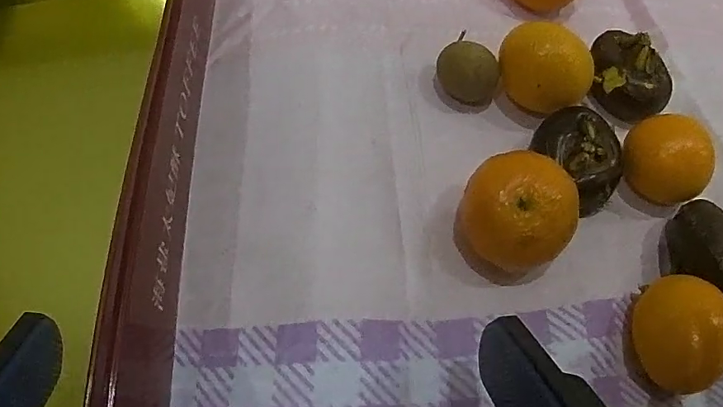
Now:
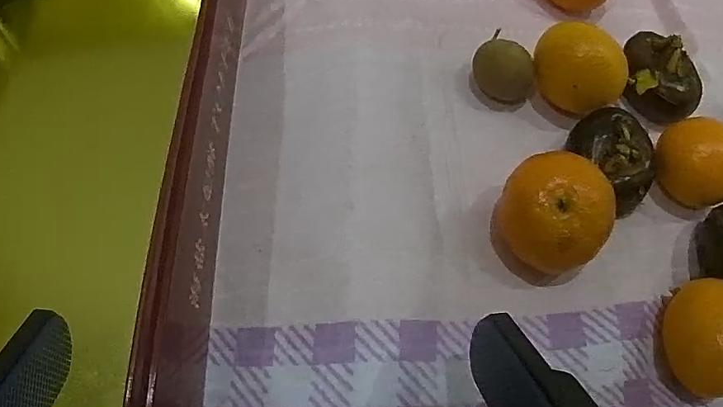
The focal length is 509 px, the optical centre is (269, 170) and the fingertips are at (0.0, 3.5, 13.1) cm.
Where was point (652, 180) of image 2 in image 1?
[619, 177]
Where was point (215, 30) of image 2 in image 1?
[179, 38]
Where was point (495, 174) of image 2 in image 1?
[458, 174]
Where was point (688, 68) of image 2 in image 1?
[657, 65]
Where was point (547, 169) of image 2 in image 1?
[508, 168]
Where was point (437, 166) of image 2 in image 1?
[400, 167]
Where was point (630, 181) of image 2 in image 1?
[596, 179]
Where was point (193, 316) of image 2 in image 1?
[157, 318]
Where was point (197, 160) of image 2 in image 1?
[159, 165]
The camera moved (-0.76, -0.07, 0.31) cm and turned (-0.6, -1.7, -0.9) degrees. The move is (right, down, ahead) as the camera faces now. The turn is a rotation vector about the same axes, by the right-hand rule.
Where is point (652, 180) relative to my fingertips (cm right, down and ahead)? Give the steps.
Same point in image 1: (619, 177)
Lens distortion: too large to triangulate
Estimated depth ≈ 14.9 cm
Right of the camera ≈ 14.2 cm
Down from the camera ≈ 0.4 cm
From the fingertips = (right, down, depth) - fingertips = (14.2, 0.4, 14.9) - (0.0, 3.5, 13.1) = (14.2, -3.1, 1.8) cm
If I closed now, would that point be between the fingertips? no
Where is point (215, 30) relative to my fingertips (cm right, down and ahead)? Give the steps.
Same point in image 1: (179, 38)
Lens distortion: too large to triangulate
Estimated depth ≈ 16.8 cm
Right of the camera ≈ -1.8 cm
Down from the camera ≈ -4.8 cm
From the fingertips = (right, down, depth) - fingertips = (-1.8, -4.8, 16.8) - (0.0, 3.5, 13.1) = (-1.8, -8.3, 3.7) cm
If I closed now, would that point be between the fingertips? no
